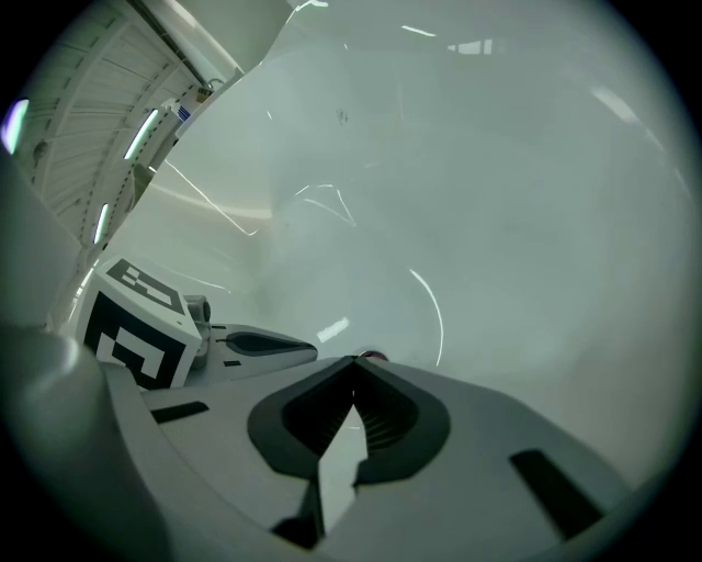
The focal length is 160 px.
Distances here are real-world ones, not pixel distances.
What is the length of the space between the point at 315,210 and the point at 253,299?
0.329m

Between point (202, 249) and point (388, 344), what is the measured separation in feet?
2.052

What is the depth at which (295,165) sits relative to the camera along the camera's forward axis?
51.4 centimetres

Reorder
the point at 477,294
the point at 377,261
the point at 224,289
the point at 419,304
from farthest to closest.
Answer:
the point at 224,289
the point at 377,261
the point at 419,304
the point at 477,294

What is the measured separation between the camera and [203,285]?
395mm

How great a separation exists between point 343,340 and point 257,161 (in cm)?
73.1

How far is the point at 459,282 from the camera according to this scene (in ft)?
0.654

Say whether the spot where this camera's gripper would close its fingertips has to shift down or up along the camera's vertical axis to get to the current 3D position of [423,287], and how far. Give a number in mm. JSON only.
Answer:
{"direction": "up", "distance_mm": 39}

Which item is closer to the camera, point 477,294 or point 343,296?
point 477,294

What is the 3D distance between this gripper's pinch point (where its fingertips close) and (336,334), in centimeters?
21.2

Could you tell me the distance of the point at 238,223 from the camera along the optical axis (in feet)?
1.894

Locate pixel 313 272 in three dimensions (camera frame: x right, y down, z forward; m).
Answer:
(-0.095, -0.014, 0.396)

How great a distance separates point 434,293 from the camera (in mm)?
231

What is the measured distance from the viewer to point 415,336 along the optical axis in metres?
0.237

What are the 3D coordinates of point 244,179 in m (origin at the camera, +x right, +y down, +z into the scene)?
(-0.443, -0.406, 0.551)

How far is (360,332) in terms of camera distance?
290mm

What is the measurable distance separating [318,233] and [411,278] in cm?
28.6

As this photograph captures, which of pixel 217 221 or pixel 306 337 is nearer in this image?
pixel 306 337

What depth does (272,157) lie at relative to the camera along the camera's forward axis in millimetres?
527

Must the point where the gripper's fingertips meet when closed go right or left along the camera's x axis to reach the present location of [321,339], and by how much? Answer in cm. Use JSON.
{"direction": "left", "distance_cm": 5.4}

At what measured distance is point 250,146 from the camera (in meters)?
0.493

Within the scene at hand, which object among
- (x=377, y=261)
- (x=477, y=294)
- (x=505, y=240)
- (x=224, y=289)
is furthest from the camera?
(x=224, y=289)

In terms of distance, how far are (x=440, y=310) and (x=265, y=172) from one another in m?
0.755

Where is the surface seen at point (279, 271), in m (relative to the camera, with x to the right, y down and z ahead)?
(-0.213, -0.019, 0.460)

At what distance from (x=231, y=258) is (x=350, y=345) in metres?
0.511

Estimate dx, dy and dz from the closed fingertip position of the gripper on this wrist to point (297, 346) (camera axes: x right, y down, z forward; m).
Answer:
(-0.051, 0.019, 0.058)
